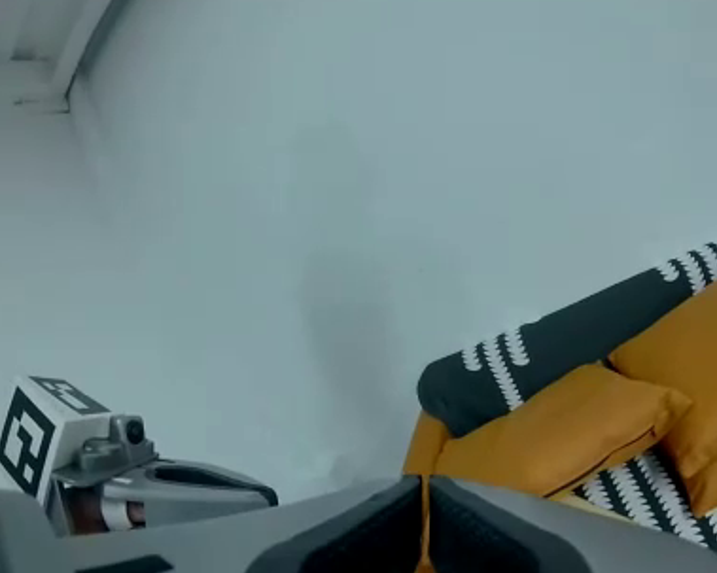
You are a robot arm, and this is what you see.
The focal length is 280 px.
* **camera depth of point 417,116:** 27.7 inches
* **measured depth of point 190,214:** 42.8 inches
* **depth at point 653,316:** 18.8 inches
